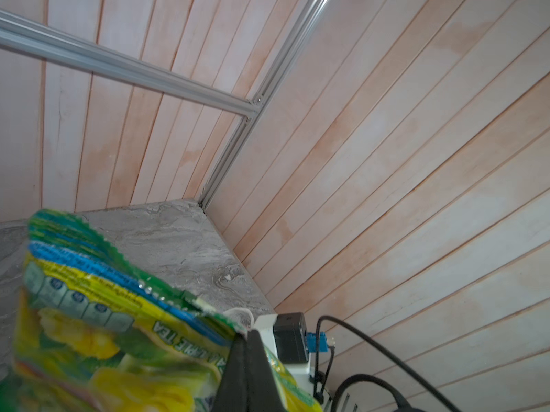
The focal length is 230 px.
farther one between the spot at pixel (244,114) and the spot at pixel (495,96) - The spot at pixel (244,114)
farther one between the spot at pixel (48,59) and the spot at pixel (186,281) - The spot at pixel (186,281)
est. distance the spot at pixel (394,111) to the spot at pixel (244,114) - 37.0 centimeters
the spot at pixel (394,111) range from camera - 56.4 centimeters
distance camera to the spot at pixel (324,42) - 61.4 centimeters
